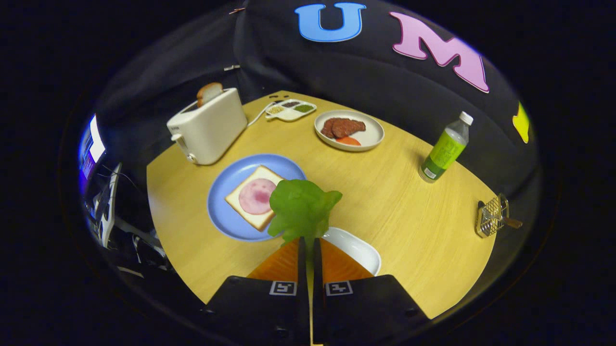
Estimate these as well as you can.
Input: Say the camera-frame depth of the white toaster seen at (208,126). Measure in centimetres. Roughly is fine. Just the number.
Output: 28
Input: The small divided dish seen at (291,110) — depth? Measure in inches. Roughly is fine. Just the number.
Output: 19
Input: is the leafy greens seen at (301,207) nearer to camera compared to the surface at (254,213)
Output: yes
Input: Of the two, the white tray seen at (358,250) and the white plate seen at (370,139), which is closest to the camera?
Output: white tray
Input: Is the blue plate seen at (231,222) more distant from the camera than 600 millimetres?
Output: no
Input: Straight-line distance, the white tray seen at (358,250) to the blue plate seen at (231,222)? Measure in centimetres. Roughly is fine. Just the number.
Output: 23
